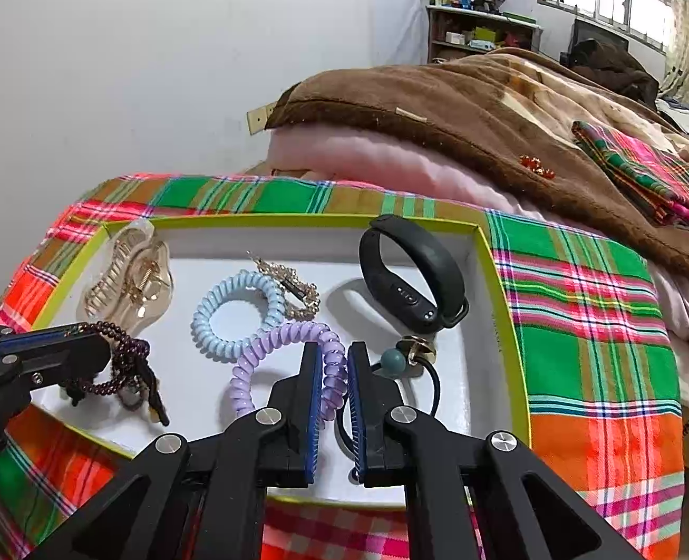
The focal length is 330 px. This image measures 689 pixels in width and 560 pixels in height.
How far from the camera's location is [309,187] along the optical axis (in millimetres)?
264

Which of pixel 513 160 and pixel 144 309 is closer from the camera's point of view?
pixel 144 309

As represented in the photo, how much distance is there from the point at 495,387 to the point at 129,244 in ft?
0.757

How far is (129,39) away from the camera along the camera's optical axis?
0.536 meters

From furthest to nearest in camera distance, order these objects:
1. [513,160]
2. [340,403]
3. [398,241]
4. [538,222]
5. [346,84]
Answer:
[346,84], [513,160], [538,222], [398,241], [340,403]

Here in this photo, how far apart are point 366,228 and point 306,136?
0.265 meters

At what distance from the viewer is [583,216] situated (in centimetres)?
28.8

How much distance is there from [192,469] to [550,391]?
6.57 inches

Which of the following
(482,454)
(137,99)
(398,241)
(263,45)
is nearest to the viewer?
(482,454)

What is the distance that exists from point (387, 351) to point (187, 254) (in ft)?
0.521

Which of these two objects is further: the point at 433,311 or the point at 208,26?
the point at 208,26

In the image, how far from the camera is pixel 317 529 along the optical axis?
0.356 ft

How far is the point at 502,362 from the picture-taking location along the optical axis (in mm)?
136

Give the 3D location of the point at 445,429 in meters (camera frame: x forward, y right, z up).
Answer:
(0.073, 0.026, -0.038)

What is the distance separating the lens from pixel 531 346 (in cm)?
16.0

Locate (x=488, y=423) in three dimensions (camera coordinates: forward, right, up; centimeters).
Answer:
(13.1, 6.8, -6.7)

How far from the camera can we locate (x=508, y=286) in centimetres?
19.1

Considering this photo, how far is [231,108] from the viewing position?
934 mm

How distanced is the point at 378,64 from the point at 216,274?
5.530 feet

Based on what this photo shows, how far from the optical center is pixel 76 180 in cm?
61.6

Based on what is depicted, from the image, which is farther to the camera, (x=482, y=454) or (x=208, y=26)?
(x=208, y=26)

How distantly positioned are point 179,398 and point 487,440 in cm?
14.7

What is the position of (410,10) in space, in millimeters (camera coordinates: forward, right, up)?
(1392, 411, 1580)
